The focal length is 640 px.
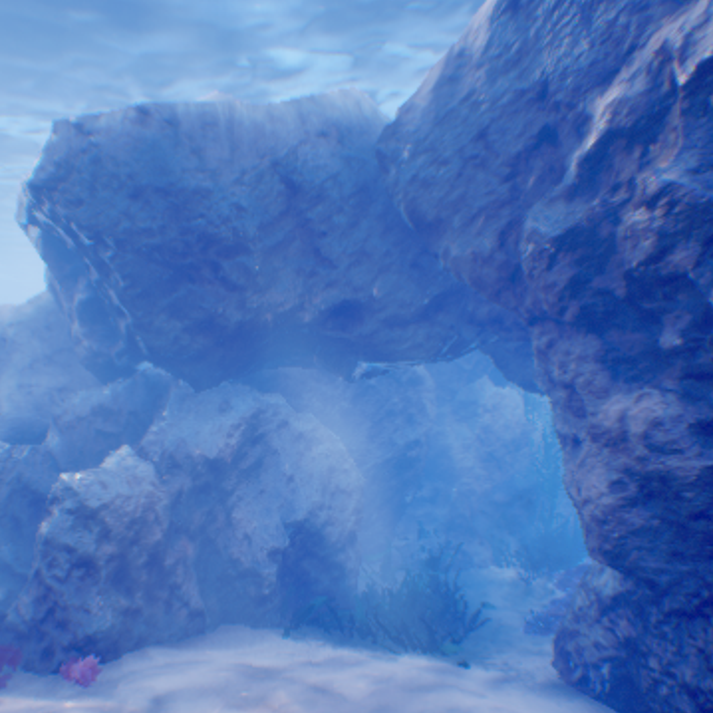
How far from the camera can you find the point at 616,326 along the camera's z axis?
7.27 meters

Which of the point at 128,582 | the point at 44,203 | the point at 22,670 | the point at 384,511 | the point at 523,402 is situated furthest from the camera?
the point at 523,402

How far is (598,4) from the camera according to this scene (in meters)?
6.93

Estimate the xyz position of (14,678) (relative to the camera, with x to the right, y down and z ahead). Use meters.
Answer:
(-3.94, 3.71, 6.48)

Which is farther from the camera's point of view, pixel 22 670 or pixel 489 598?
pixel 489 598

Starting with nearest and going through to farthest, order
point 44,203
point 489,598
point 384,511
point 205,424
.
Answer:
point 44,203
point 205,424
point 489,598
point 384,511

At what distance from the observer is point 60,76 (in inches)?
707

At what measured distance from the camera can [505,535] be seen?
17924 millimetres

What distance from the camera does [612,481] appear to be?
6.89 m

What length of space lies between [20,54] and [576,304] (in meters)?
15.8

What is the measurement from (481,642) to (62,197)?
909 centimetres

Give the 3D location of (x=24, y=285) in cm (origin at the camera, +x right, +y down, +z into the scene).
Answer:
(-4009, -816, 7504)

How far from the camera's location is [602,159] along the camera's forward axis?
268 inches

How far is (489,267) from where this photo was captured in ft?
26.8

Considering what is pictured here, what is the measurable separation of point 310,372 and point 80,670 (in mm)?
6882

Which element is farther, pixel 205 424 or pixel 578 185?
pixel 205 424

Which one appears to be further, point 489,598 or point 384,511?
point 384,511

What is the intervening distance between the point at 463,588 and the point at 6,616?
8924 millimetres

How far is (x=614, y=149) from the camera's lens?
6673 millimetres

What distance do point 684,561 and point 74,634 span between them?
674 cm

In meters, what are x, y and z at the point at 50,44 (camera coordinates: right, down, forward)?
(-7.50, -7.37, 16.12)

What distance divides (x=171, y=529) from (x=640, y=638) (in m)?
6.20

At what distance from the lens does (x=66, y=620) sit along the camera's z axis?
23.2ft
